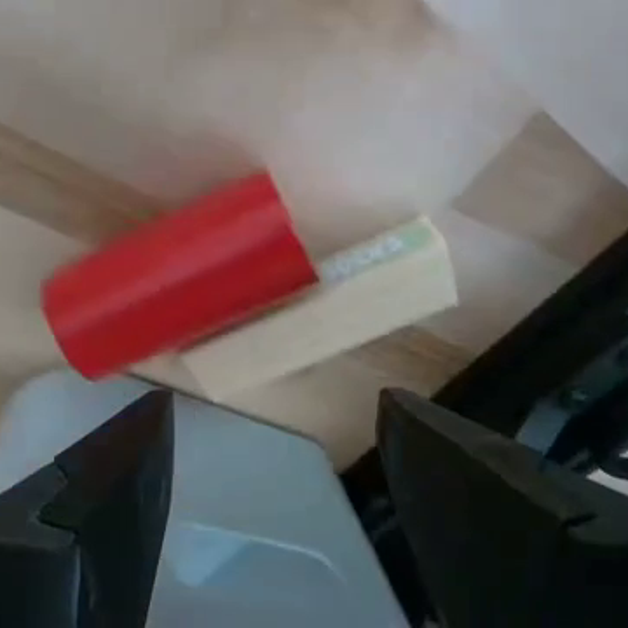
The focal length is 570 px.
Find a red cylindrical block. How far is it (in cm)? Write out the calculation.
Position in the image: (170, 276)
Endpoints: (55, 336), (291, 227)
Span in the image = sqrt((291 - 55)^2 + (336 - 227)^2) = 260 px
Real span ≈ 5.9 cm
Depth = focal length * real span / span in the image = 570 * 5.9 / 260 = 12.9 cm
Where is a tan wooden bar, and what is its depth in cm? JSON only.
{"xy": [335, 313], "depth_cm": 15.8}
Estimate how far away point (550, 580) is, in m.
0.061
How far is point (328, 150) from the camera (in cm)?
13.8
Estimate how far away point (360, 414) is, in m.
0.215
